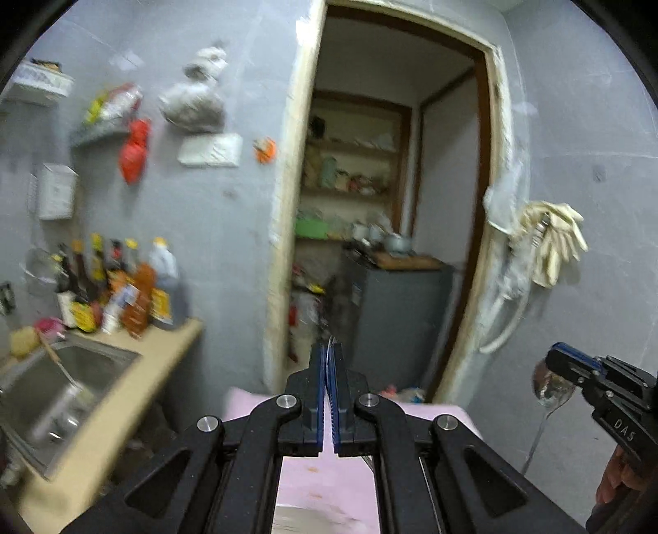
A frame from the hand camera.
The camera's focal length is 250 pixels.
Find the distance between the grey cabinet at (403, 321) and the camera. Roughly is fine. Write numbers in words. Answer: One thousand one hundred ninety-two millimetres
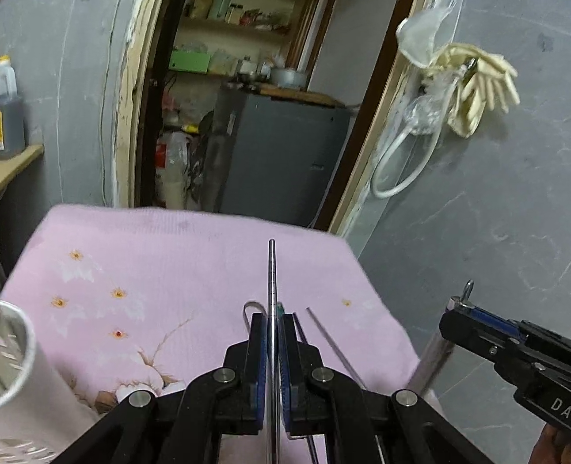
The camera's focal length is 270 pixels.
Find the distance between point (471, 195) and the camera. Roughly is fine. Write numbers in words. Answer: Five hundred ninety-one millimetres
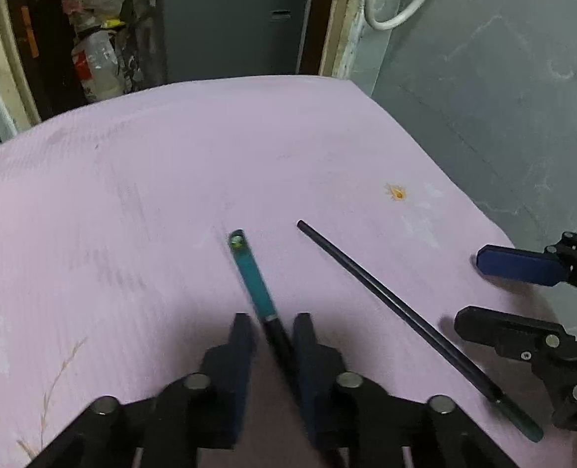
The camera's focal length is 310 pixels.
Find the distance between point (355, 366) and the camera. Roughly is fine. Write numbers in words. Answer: One hundred eighteen millimetres
